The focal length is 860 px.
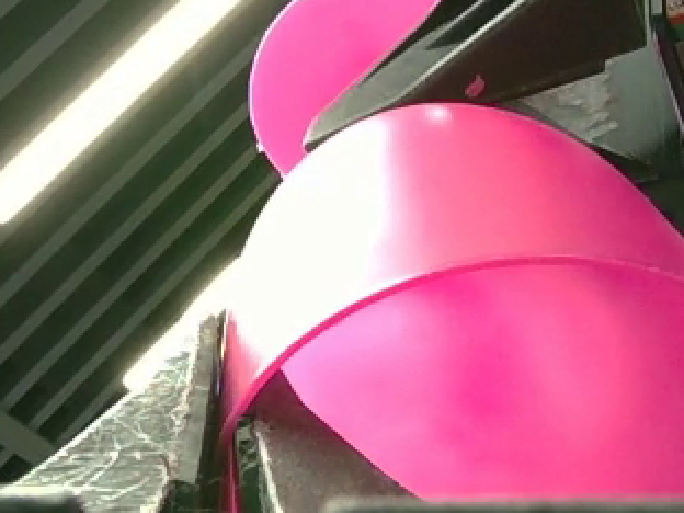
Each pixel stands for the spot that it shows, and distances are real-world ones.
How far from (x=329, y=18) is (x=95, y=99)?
186.7cm

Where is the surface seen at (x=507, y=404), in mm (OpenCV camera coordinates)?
(31, 28, 167)

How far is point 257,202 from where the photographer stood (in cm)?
267.4

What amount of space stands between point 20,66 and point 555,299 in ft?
6.102

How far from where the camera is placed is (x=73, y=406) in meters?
2.483

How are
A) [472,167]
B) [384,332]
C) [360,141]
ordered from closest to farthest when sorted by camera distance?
[472,167], [360,141], [384,332]

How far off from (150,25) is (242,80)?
0.434 m

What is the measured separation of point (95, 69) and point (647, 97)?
1973mm

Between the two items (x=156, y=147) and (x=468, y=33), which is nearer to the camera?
(x=468, y=33)

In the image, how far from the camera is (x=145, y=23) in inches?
80.78

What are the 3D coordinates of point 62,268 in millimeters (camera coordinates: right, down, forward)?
(-748, 32, 2237)

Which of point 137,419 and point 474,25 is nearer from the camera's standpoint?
point 137,419

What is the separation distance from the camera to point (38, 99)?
1943 millimetres

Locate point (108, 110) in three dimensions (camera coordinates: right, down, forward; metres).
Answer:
(-0.566, -0.354, 2.032)

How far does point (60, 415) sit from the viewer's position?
96.90 inches

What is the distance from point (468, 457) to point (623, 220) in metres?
0.068

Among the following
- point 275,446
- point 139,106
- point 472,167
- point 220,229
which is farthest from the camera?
point 220,229

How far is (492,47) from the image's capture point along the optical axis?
0.569ft

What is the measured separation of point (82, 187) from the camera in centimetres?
215.3

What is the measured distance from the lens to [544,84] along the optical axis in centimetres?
17.7

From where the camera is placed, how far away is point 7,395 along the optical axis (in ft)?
7.385

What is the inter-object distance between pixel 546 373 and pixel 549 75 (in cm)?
5.9

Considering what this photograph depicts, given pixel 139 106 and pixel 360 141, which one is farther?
pixel 139 106
